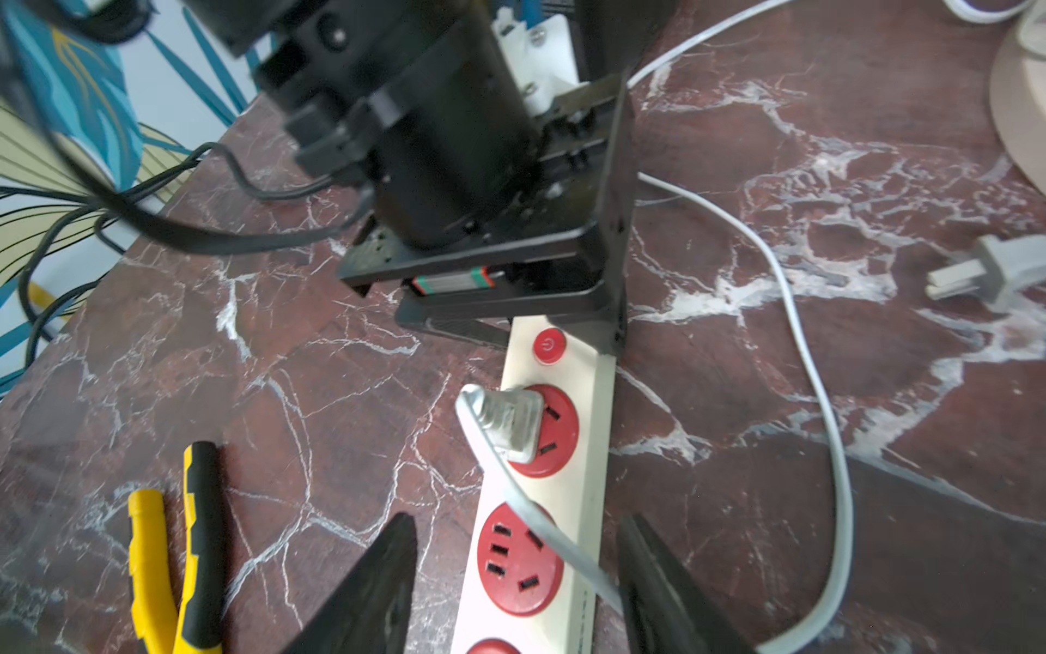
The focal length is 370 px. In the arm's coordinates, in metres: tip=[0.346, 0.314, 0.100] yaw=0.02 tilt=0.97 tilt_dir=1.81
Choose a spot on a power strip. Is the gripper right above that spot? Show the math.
Power strip: at (568, 494)
Spot straight below the gripper: (559, 530)
Offset right in the picture ≈ 0.004 m
Offset up in the picture ≈ 0.012 m
Picture right, in the arm's axes = (cos(yaw), sin(yaw)) = (cos(0.02), sin(0.02)) = (1.000, 0.020)
Picture up, in the arm's axes = (-sin(yaw), cos(yaw)) = (-0.020, 1.000)
Move = offset right · picture right + offset up · picture up = 0.004 · (1.000, 0.020) + 0.012 · (-0.020, 1.000) = (0.004, 0.012) m
Goal = tip + move = (0.346, 0.314) + (0.004, 0.012) = (0.350, 0.326) m
Length of the move = √(0.004² + 0.012²) = 0.013 m
Lined up (within 0.02 m)? 0.013 < 0.02, so yes
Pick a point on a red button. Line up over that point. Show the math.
Red button: at (549, 344)
Spot straight below the gripper: (559, 530)
Offset right in the picture ≈ 0.000 m
Offset up in the picture ≈ 0.071 m
Picture right, in the arm's axes = (cos(yaw), sin(yaw)) = (cos(0.02), sin(0.02)) = (1.000, 0.020)
Picture up, in the arm's axes = (-sin(yaw), cos(yaw)) = (-0.020, 1.000)
Move = offset right · picture right + offset up · picture up = 0.000 · (1.000, 0.020) + 0.071 · (-0.020, 1.000) = (-0.001, 0.071) m
Goal = tip + move = (0.346, 0.314) + (-0.001, 0.071) = (0.345, 0.385) m
Length of the move = √((-0.001)² + 0.071²) = 0.071 m
Lined up to begin with (within 0.02 m)? 0.071 ≥ 0.02, so no
